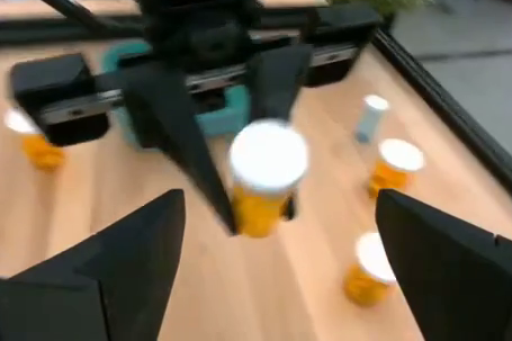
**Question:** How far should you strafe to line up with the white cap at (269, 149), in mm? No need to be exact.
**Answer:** left by 2

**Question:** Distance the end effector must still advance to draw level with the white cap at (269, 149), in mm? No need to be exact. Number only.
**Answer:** 21

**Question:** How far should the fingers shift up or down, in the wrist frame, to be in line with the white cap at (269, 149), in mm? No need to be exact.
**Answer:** up by 8

